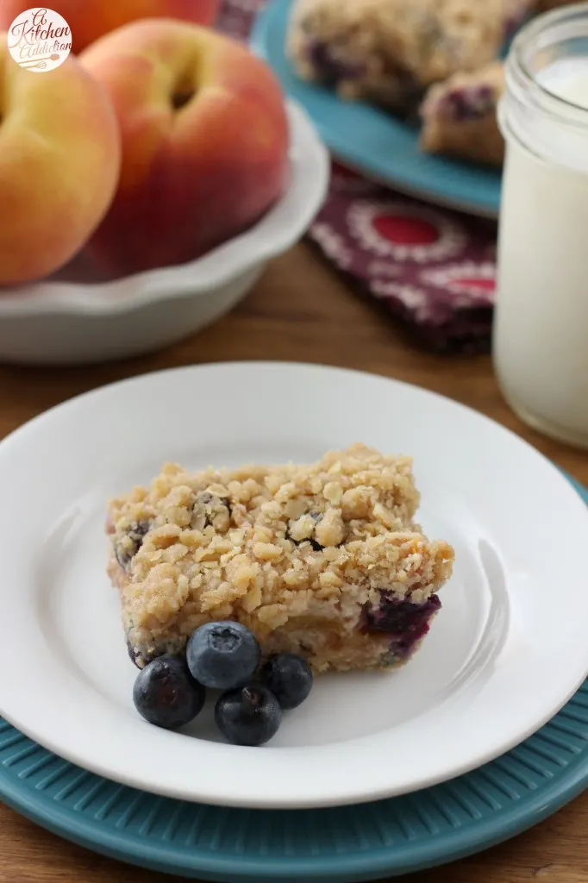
1. Next: the peach seen at <185, 141> or the fresh blueberry seen at <222, 655>, which is closer to the camera? Return JSON.
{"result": "fresh blueberry"}
2. I'd like the real length of the peach seen at <185, 141>, please. (in inches) Return JSON.
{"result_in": 2.6}
3. How far from the camera would you say the blueberry seen at <401, 621> is (inches)? Return JSON.
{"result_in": 14.6}
4. From this photo, how wide is the blueberry seen at <401, 621> (inches)? Return JSON.
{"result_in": 0.7}
5. How far should the jaws open to grab the fresh blueberry seen at <222, 655> (inches)? Return JSON.
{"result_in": 0.6}
